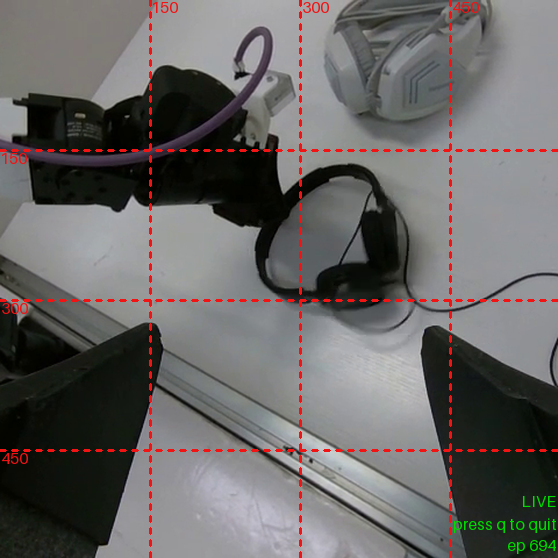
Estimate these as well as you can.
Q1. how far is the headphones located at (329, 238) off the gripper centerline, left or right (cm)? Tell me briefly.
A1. 3.0 cm to the right, approximately.

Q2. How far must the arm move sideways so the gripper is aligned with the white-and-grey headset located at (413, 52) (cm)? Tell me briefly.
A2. About 11.3 cm to the right, I think.

